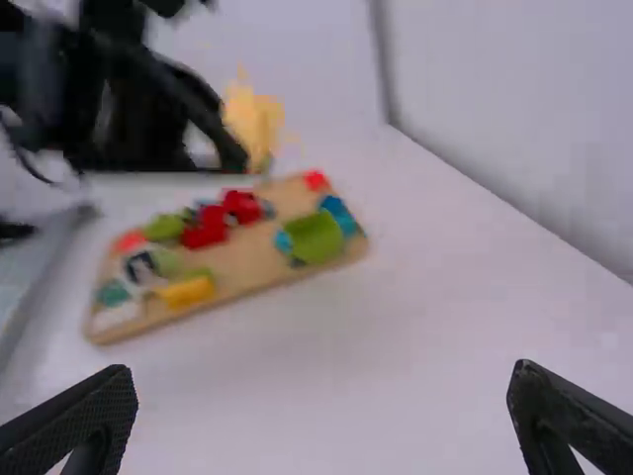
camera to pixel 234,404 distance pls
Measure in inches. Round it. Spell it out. fourteen inches
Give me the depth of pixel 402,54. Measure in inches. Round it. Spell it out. twenty-nine inches
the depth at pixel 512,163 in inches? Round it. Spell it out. twenty-one inches
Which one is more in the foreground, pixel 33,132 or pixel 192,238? pixel 33,132
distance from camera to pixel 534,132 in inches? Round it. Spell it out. eighteen inches
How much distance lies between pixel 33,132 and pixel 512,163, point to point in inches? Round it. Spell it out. twenty-one inches
